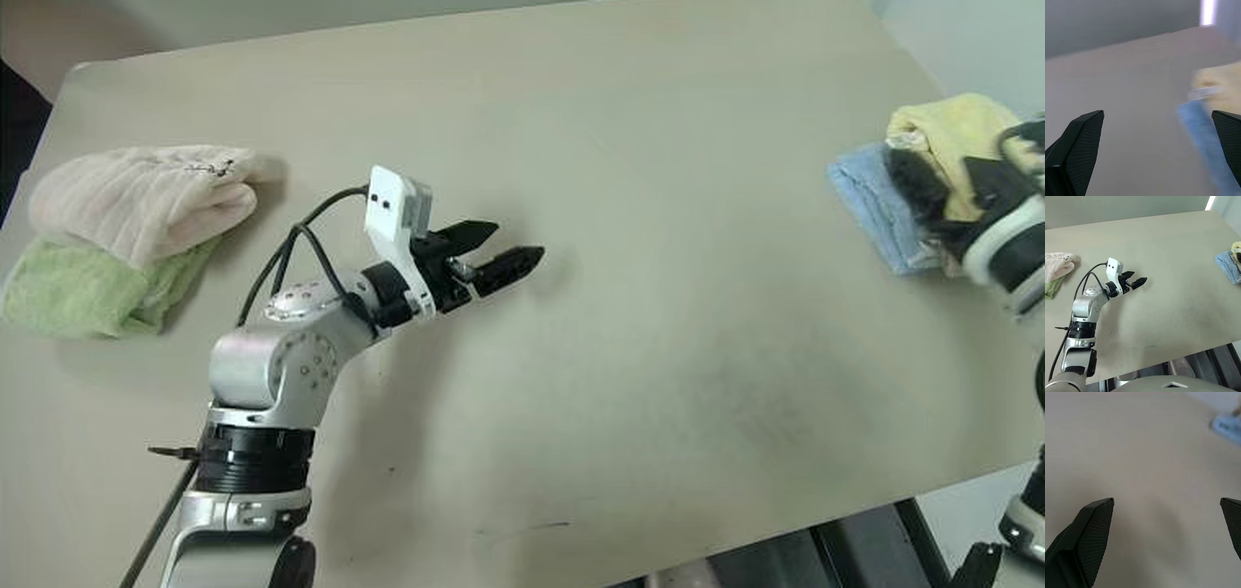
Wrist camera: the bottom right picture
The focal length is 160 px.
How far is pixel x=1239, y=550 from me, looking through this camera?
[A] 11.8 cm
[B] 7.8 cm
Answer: [B]
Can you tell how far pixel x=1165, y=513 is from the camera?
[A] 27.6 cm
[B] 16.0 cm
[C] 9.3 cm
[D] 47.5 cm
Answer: [B]
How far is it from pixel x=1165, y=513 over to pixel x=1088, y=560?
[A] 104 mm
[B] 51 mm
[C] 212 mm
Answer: [A]
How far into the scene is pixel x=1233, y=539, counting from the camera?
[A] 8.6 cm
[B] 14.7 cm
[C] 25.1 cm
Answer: [A]
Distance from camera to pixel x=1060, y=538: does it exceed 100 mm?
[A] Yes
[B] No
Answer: [B]
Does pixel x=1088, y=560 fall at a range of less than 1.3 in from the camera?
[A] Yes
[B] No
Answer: [B]
